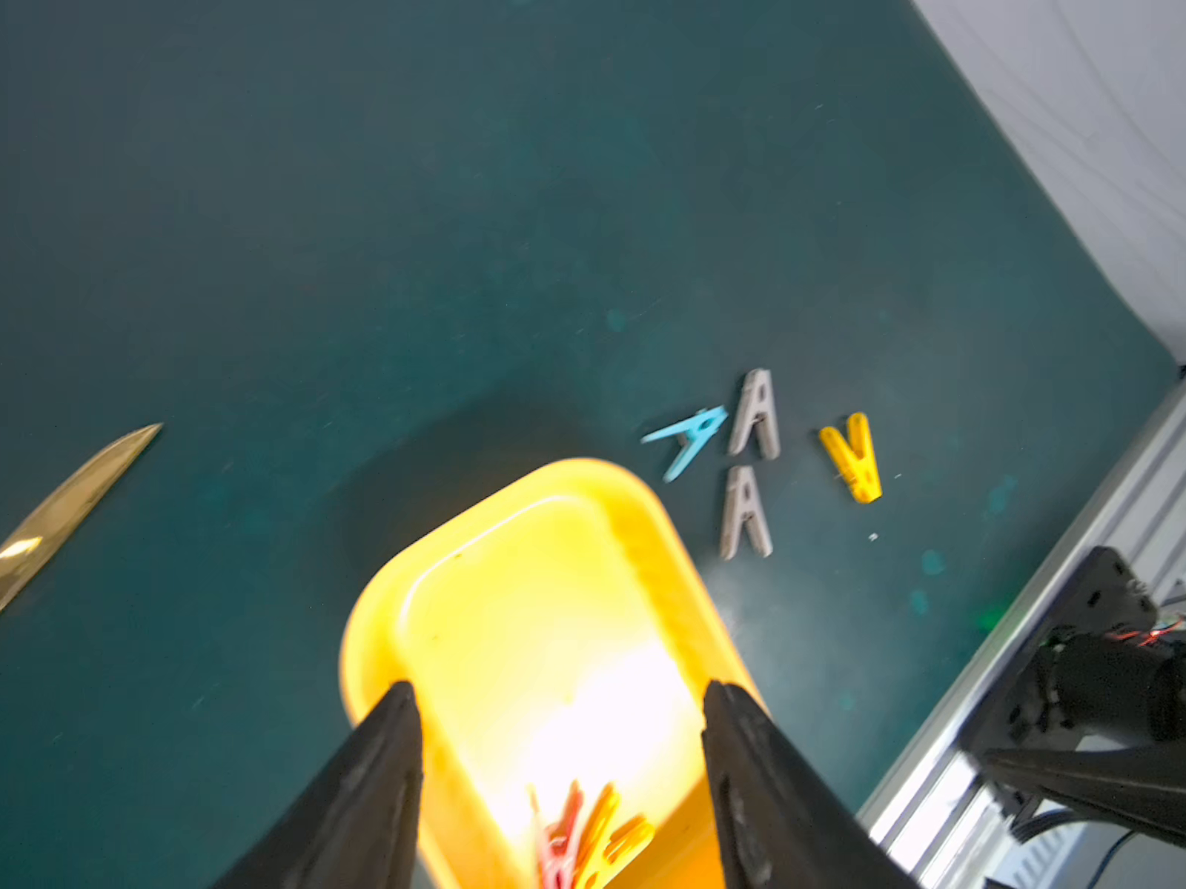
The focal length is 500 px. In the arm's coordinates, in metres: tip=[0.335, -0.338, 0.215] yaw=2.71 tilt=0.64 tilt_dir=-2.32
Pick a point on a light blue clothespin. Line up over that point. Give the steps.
Light blue clothespin: pixel (709, 424)
Spot straight below the gripper: (495, 577)
Gap right in the picture: about 0.136 m
Gap up in the picture: about 0.087 m
Picture right, in the arm's axes = (cos(yaw), sin(yaw)) = (cos(2.71), sin(2.71)) = (-0.908, 0.418)
Picture up, in the arm's axes = (-sin(yaw), cos(yaw)) = (-0.418, -0.908)
Move = gap right * picture right + gap up * picture up = 0.136 * (-0.908, 0.418) + 0.087 * (-0.418, -0.908) = (-0.160, -0.022) m
Goal = tip + move = (0.335, -0.338) + (-0.160, -0.022) = (0.175, -0.360) m
Length of the move = sqrt((-0.160)^2 + (-0.022)^2) = 0.162 m
Lined up before the move (within 0.02 m)? 0.162 >= 0.02, so no
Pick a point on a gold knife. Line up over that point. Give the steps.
Gold knife: pixel (12, 555)
Spot straight below the gripper: (495, 577)
Gap right in the picture: about -0.234 m
Gap up in the picture: about 0.016 m
Picture right, in the arm's axes = (cos(yaw), sin(yaw)) = (cos(2.71), sin(2.71)) = (-0.908, 0.418)
Picture up, in the arm's axes = (-sin(yaw), cos(yaw)) = (-0.418, -0.908)
Move = gap right * picture right + gap up * picture up = -0.234 * (-0.908, 0.418) + 0.016 * (-0.418, -0.908) = (0.206, -0.112) m
Goal = tip + move = (0.335, -0.338) + (0.206, -0.112) = (0.541, -0.450) m
Length of the move = sqrt(0.206^2 + (-0.112)^2) = 0.234 m
Lined up before the move (within 0.02 m)? 0.234 >= 0.02, so no
